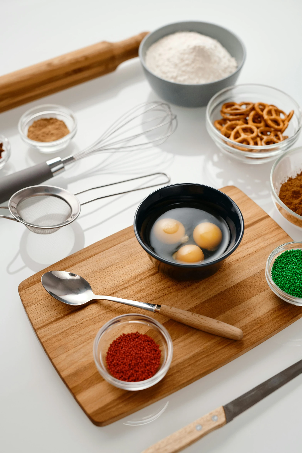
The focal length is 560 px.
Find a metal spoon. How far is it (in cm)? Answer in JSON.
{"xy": [85, 295], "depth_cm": 54.6}
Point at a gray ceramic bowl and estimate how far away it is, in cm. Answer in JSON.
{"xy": [194, 89], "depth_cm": 69.0}
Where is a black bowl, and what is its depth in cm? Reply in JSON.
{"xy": [192, 200], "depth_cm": 57.3}
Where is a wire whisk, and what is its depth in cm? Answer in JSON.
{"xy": [134, 131], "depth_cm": 72.7}
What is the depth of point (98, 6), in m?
0.930
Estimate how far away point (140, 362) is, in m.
0.503
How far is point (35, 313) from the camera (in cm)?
54.0
